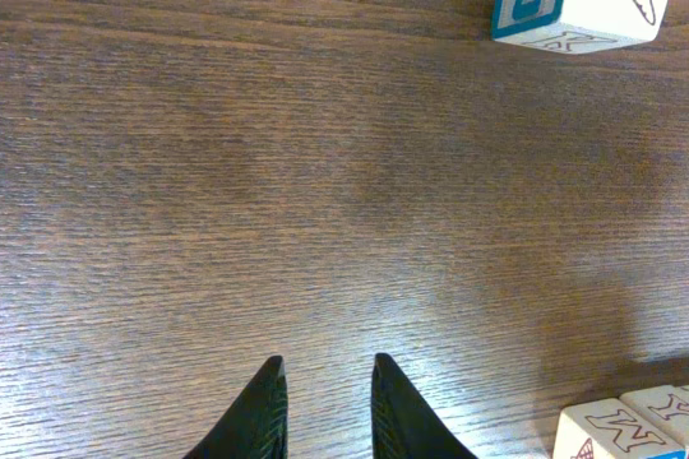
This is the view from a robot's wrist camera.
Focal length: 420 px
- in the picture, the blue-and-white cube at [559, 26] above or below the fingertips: above
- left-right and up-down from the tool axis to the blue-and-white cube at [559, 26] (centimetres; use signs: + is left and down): [-5.8, -7.3]
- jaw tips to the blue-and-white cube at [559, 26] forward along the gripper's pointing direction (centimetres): 4.5
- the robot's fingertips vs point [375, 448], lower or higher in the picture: higher
